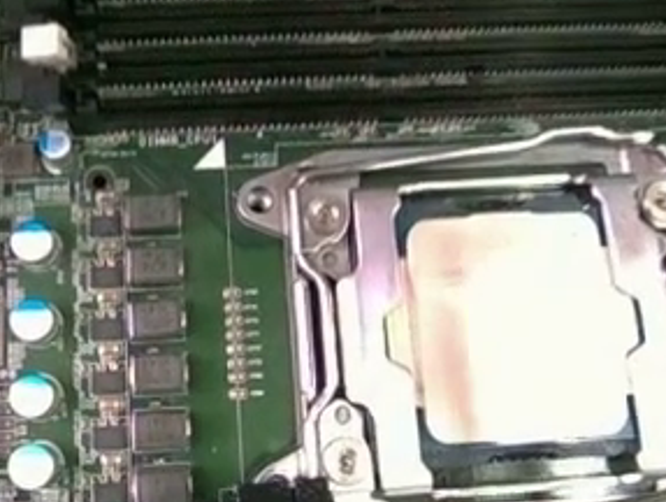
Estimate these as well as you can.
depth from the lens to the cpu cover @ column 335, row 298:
18 cm
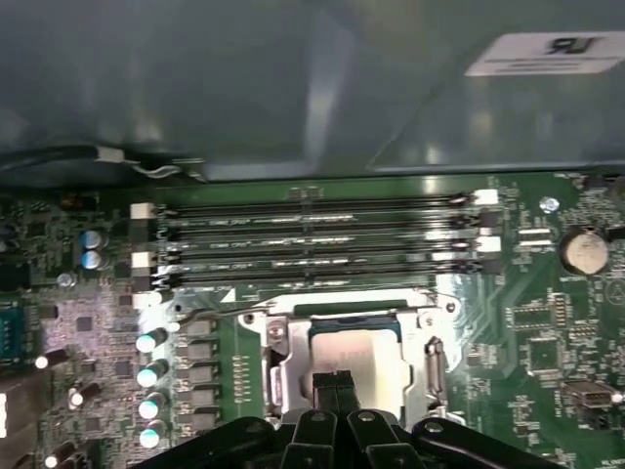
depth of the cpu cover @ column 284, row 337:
18 cm
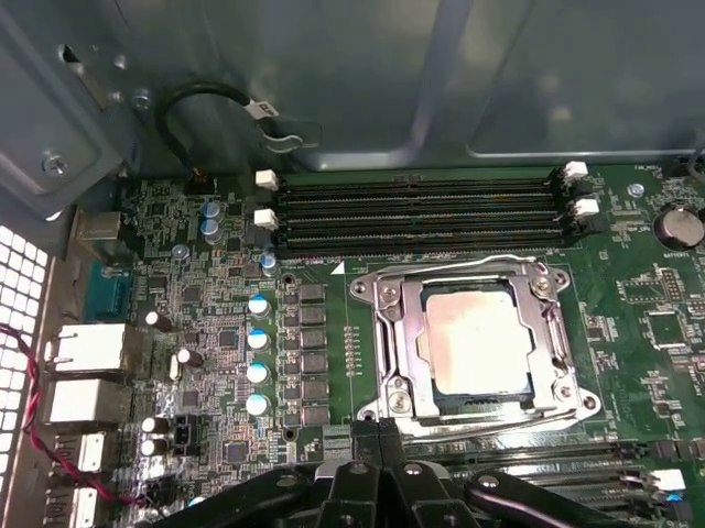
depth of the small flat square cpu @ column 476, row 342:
18 cm
